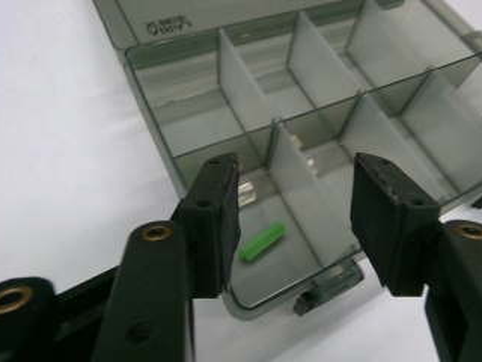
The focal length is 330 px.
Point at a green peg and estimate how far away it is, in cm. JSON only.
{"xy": [262, 243], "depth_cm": 15.2}
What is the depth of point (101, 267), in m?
0.14
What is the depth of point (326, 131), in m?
0.18
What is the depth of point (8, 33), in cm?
19.7
